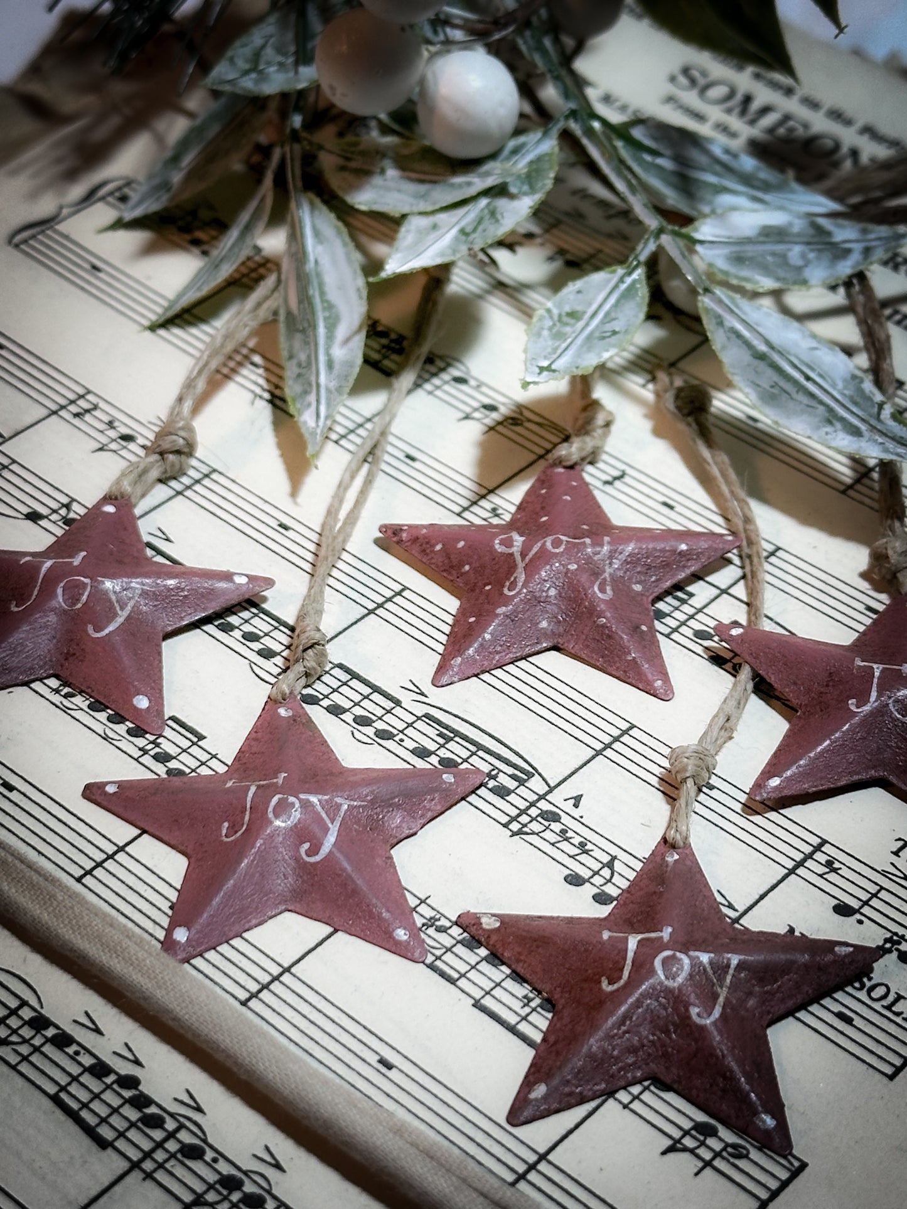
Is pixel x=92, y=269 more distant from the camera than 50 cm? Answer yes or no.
No.
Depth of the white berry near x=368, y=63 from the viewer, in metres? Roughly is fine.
About 0.28 m.
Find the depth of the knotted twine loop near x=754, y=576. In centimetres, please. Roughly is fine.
About 27 cm.
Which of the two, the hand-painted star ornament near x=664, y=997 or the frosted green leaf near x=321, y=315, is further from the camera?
The frosted green leaf.
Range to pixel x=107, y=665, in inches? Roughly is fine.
About 10 in.
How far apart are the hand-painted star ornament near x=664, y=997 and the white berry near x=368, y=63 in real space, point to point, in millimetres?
About 147 mm.
